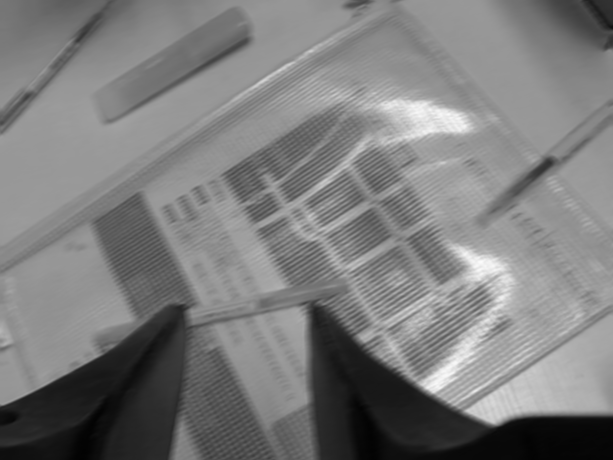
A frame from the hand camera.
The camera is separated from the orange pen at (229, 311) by 12.6 inches.
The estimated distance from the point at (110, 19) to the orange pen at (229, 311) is 9.8 inches.
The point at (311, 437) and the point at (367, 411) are 9.2 inches apart.
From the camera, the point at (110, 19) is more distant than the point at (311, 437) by 4.8 inches.
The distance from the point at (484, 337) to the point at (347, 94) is 6.7 inches.
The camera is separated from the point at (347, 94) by 14.4 inches.
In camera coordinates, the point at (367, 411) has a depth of 3.2 inches.
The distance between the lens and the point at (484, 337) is 12.0 inches.
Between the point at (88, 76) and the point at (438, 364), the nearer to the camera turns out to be the point at (438, 364).
